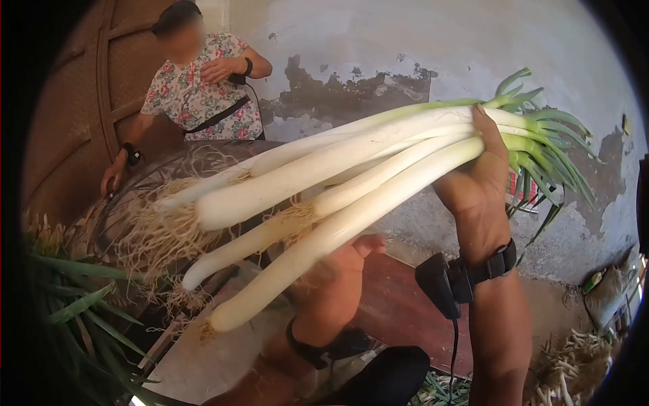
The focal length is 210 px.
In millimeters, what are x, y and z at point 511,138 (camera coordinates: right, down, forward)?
(209, -81, 175)

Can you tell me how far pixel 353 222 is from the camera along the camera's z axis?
0.438ft

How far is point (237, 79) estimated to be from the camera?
0.598 m

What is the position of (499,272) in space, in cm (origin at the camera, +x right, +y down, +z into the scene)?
(15.1, 6.2, 14.4)

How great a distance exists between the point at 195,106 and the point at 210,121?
0.322 ft

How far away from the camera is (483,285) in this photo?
0.152 m

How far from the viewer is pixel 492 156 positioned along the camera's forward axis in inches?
5.91

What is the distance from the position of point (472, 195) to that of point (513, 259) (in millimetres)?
83

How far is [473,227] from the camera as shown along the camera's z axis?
0.162 metres

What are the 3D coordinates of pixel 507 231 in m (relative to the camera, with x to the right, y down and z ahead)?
(0.166, 0.025, 0.153)

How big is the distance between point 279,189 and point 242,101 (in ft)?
2.914

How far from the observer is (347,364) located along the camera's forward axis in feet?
2.121

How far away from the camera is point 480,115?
0.152 metres

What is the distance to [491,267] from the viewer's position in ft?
0.482

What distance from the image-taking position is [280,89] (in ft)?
3.438
